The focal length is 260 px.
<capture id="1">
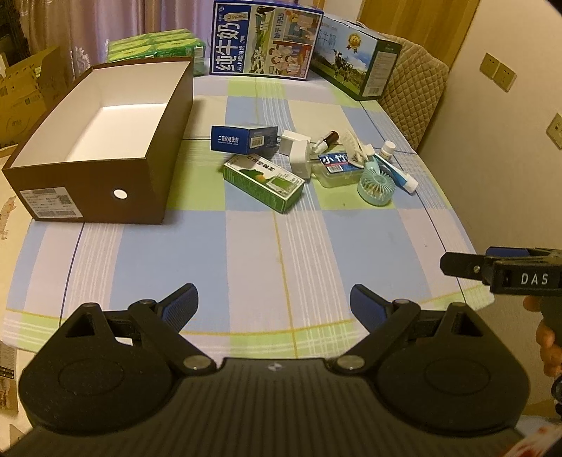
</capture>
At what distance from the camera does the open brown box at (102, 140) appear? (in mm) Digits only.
422
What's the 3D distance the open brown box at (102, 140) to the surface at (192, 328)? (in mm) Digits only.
411
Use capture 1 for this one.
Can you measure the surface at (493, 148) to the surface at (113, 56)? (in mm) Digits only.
1257
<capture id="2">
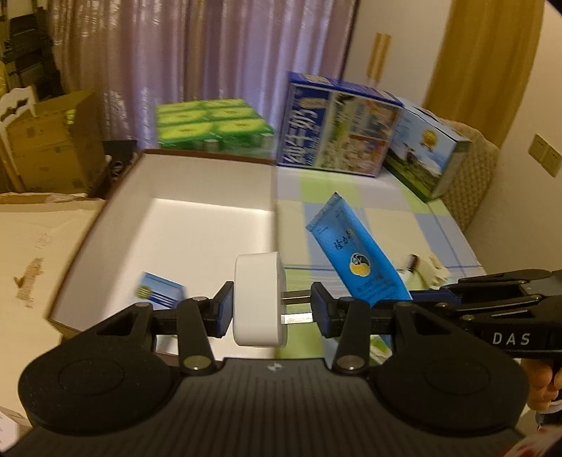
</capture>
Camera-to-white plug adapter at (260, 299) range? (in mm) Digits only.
131
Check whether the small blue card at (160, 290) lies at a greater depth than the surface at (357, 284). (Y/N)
Y
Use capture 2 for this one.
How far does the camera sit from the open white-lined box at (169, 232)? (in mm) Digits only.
443
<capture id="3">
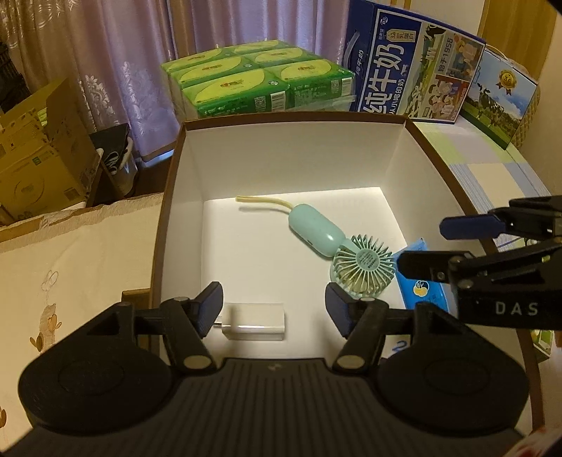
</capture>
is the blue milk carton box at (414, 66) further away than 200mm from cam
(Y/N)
Y
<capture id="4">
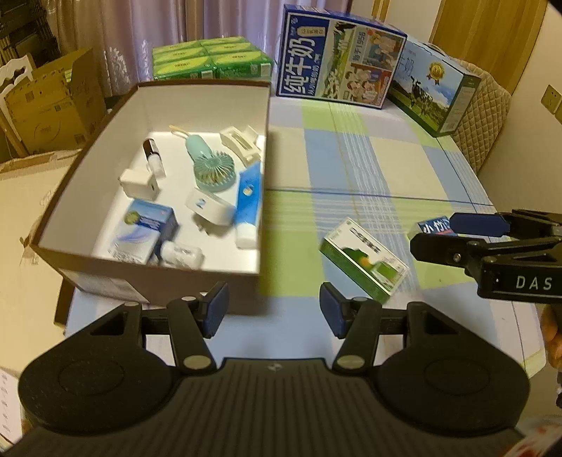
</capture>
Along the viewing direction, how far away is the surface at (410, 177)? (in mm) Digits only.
465
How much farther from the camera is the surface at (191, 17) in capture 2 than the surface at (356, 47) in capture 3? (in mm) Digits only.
655
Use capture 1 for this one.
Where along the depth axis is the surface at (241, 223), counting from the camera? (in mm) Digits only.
363
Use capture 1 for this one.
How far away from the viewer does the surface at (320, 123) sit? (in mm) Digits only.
556
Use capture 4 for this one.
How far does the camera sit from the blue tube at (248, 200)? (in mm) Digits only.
364
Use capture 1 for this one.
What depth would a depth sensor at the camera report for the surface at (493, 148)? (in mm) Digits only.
692
